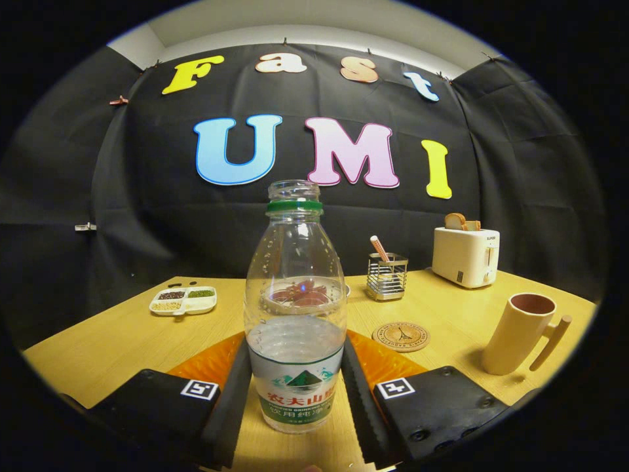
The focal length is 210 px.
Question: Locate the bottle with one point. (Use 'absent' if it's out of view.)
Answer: (295,308)

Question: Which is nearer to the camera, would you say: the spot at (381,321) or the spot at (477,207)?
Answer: The spot at (381,321) is closer to the camera.

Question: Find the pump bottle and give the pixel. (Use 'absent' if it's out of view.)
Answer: absent

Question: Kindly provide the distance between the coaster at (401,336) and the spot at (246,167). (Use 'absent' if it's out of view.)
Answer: Looks like 67.2 centimeters.

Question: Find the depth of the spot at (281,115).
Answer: I'd estimate 66.0 centimeters.

